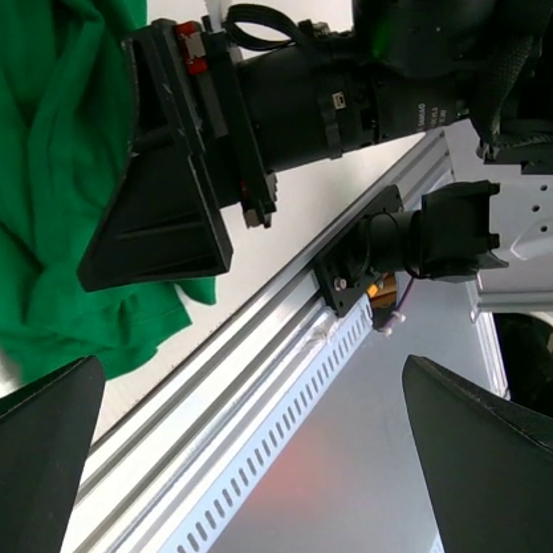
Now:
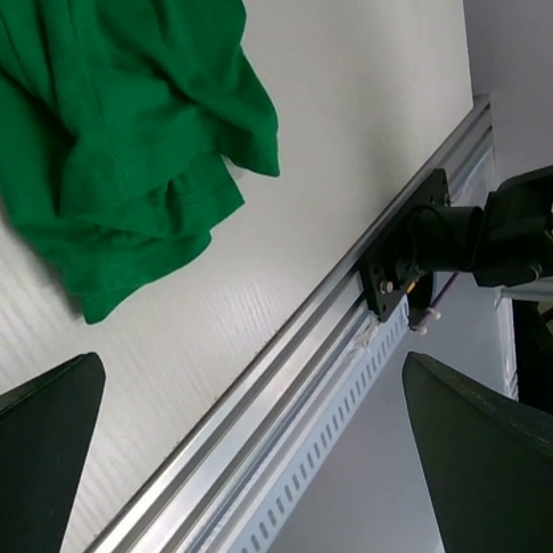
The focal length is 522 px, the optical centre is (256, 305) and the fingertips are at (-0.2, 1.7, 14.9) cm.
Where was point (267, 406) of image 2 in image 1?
[222, 382]
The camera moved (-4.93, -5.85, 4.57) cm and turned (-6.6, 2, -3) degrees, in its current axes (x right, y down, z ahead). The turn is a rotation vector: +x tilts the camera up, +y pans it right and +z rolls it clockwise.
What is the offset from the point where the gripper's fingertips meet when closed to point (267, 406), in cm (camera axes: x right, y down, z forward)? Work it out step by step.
Same point in image 1: (222, 382)
Lens distortion: small
Without the rotation = (222, 382) rotated by (6.6, -2, 3) degrees = (202, 319)
Shift in y = 319 - 406 = -87 px
Pixels from centre = 319 - 305 = 14 px
Depth = (focal length * move down - pixels from centre * move ahead) / shift = (522 * (-5.85) - 14 * 4.57) / (-87) = (-3053.7 - 63.98) / (-87) = -3117.68 / (-87) = 35.8 cm
Right of the camera = (x - centre x) * depth / focal length = (267 - 256) * 35.8 / 522 = 0.8 cm
Down from the camera = (y - centre y) * depth / focal length = (406 - 305) * 35.8 / 522 = 6.9 cm
Offset = (right, down, depth) - fingertips = (0.8, 6.9, 35.8) - (-0.2, 1.7, 14.9) = (1.0, 5.2, 20.9) cm
Between the fingers? no
